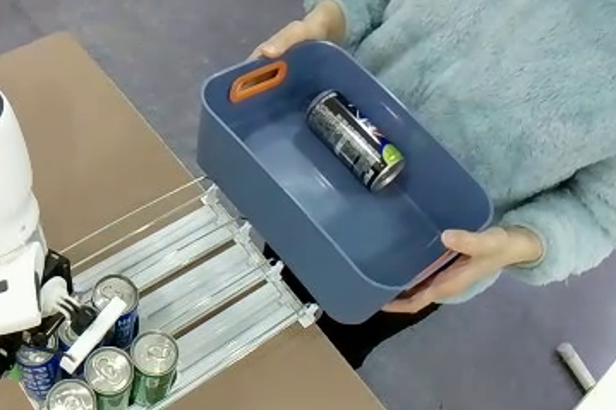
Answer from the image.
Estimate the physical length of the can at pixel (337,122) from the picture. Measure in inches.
about 5.1 in
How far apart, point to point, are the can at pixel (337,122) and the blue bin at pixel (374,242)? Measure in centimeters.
about 14.4 cm
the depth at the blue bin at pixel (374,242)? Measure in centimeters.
about 66.5 cm
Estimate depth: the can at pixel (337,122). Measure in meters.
about 0.680 m
